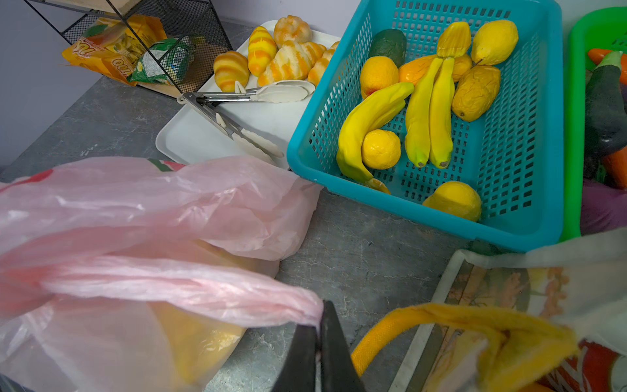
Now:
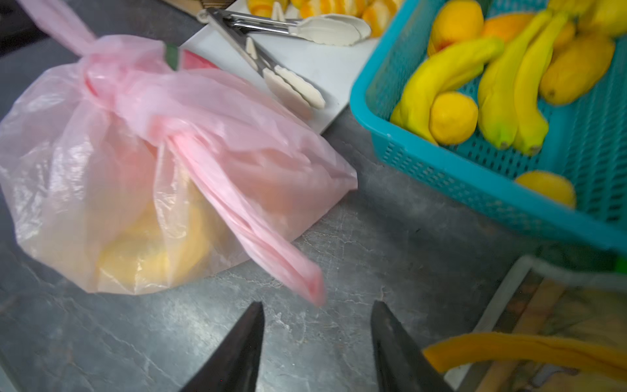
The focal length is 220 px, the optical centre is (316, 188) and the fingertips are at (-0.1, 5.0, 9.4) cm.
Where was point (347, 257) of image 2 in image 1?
[314, 277]
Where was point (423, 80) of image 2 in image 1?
[350, 125]
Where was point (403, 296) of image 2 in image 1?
[362, 302]
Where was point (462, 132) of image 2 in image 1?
[389, 158]
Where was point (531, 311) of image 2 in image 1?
[467, 296]
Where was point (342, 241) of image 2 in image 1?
[309, 264]
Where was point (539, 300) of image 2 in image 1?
[472, 285]
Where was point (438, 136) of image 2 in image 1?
[373, 165]
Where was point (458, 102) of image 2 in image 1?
[380, 137]
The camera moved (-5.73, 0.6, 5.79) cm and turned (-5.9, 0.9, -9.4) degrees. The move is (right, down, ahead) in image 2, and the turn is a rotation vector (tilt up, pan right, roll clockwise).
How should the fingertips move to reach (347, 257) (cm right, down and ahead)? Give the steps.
Same point in image 1: (314, 277)
Lens distortion: small
Without the rotation = (314, 277) rotated by (5.9, -0.9, 9.4) degrees = (298, 250)
Shift in x = 298 − 347 = -49 px
Pixels from centre = 298 − 316 = -18 px
Depth = (focal length × move right − pixels from centre × move ahead) ÷ shift = (220 × (-5.73) − (-18) × 5.79) ÷ (-49) = (-1260.6 − (-104.22)) ÷ (-49) = -1156.38 ÷ (-49) = 23.6 cm
Right of the camera ≈ 3.4 cm
Down from the camera ≈ 7.0 cm
Offset = (right, down, depth) − fingertips = (3.4, 7.0, 23.6) − (-0.1, 5.0, 9.4) = (3.5, 2.0, 14.2) cm
Would the fingertips close on that exact spot? no
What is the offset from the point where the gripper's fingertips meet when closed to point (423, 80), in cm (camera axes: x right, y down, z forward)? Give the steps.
Same point in image 1: (350, 125)
Lens distortion: small
Without the rotation = (350, 125) rotated by (5.9, -0.9, 9.4) degrees = (360, 106)
Shift in x = 360 − 423 = -63 px
Pixels from centre = 360 − 316 = 44 px
Depth = (focal length × move right − pixels from centre × move ahead) ÷ shift = (220 × (-5.73) − 44 × 5.79) ÷ (-63) = (-1260.6 − 254.76) ÷ (-63) = -1515.36 ÷ (-63) = 24.1 cm
Right of the camera ≈ 11.6 cm
Down from the camera ≈ -11.1 cm
Offset = (right, down, depth) − fingertips = (11.6, -11.1, 24.1) − (-0.1, 5.0, 9.4) = (11.7, -16.1, 14.7) cm
Would the fingertips close on that exact spot? no
